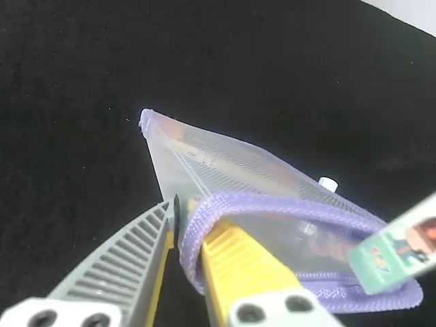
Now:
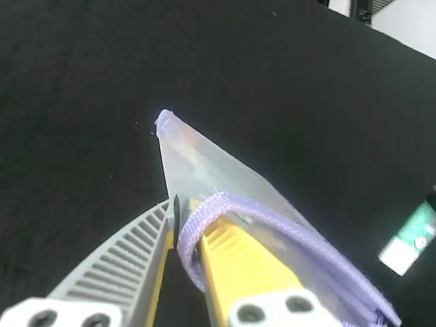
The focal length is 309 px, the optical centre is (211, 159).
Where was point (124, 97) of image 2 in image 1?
[92, 81]
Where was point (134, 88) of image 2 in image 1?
[103, 71]
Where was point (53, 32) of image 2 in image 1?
[10, 13]
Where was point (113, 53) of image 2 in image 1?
[77, 34]
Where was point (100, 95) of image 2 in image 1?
[65, 81]
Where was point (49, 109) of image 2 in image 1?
[9, 98]
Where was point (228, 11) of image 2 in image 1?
out of view
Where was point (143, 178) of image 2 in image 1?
[117, 169]
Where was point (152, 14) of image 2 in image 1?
out of view
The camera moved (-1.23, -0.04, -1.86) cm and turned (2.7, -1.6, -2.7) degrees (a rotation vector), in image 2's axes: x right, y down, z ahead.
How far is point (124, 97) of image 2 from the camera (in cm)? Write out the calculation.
Same point in image 1: (92, 81)
Lens distortion: small
With the camera's turn undone = (92, 81) rotated by (-2.7, 1.6, 2.7) degrees = (106, 92)
Shift in x = 106 - 124 = -18 px
Pixels from centre = 106 - 211 = -105 px
Depth = (focal length * move right - pixels from centre * move ahead) / shift = (309 * (-1.23) - (-105) * (-1.86)) / (-18) = (-380.07 - 195.3) / (-18) = -575.37 / (-18) = 32.0 cm
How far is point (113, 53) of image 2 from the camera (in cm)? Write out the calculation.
Same point in image 1: (77, 34)
Lens distortion: small
With the camera's turn undone = (77, 34) rotated by (-2.7, 1.6, 2.7) degrees = (95, 46)
Shift in x = 95 - 113 = -18 px
Pixels from centre = 95 - 211 = -116 px
Depth = (focal length * move right - pixels from centre * move ahead) / shift = (309 * (-1.23) - (-116) * (-1.86)) / (-18) = (-380.07 - 215.76) / (-18) = -595.83 / (-18) = 33.1 cm
